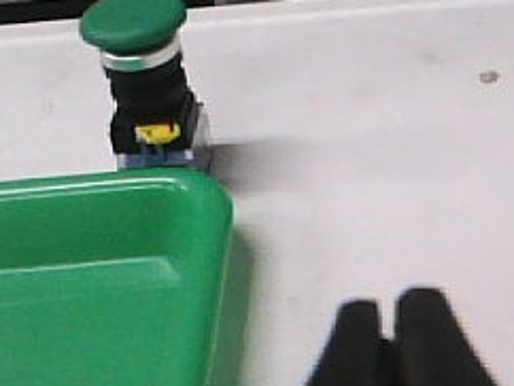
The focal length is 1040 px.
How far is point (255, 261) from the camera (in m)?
0.375
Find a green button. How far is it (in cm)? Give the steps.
Position in the image: (130, 22)
Endpoints: (81, 22), (183, 22)
Apparent span = 183 - 81 = 102 px
True span ≈ 3.6 cm
Distance from the camera = focal length * true span / apparent span = 1040 * 3.6 / 102 = 36.7 cm
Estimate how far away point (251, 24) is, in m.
0.528
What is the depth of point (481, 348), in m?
0.332
